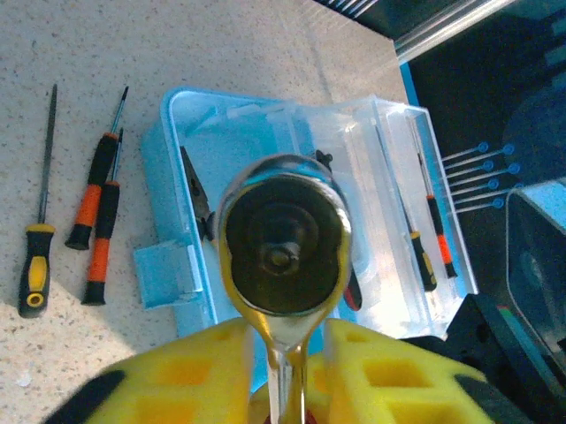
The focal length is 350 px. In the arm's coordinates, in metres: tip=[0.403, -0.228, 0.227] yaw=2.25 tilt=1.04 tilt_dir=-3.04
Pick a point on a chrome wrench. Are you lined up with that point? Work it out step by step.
Chrome wrench: pixel (283, 242)
Going straight down, the gripper lands at: (87, 331)
Error right in the picture ≈ -0.022 m (as if seen from straight overhead; perspective puts the point's pixel right of the landing spot)
Error up in the picture ≈ 0.019 m
Picture right, in the arm's axes = (cos(yaw), sin(yaw)) = (cos(2.25), sin(2.25)) = (-0.628, 0.778)
Picture up, in the arm's axes = (-sin(yaw), cos(yaw)) = (-0.778, -0.628)
Move = error right * picture right + error up * picture up = -0.022 * (-0.628, 0.778) + 0.019 * (-0.778, -0.628) = (-0.001, -0.029) m
Target = tip + move = (0.403, -0.228) + (-0.001, -0.029) = (0.402, -0.257) m
Length of the move = sqrt((-0.001)^2 + (-0.029)^2) = 0.029 m
Lined up (within 0.02 m)? 0.029 >= 0.02, so no
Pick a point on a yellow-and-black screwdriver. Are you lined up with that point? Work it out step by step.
Yellow-and-black screwdriver: pixel (35, 265)
Going straight down, the gripper lands at: (87, 331)
Error right in the picture ≈ -0.041 m
Error up in the picture ≈ 0.041 m
Picture right, in the arm's axes = (cos(yaw), sin(yaw)) = (cos(2.25), sin(2.25)) = (-0.628, 0.778)
Picture up, in the arm's axes = (-sin(yaw), cos(yaw)) = (-0.778, -0.628)
Move = error right * picture right + error up * picture up = -0.041 * (-0.628, 0.778) + 0.041 * (-0.778, -0.628) = (-0.006, -0.058) m
Target = tip + move = (0.403, -0.228) + (-0.006, -0.058) = (0.397, -0.286) m
Length of the move = sqrt((-0.006)^2 + (-0.058)^2) = 0.058 m
Lined up (within 0.02 m)? 0.058 >= 0.02, so no
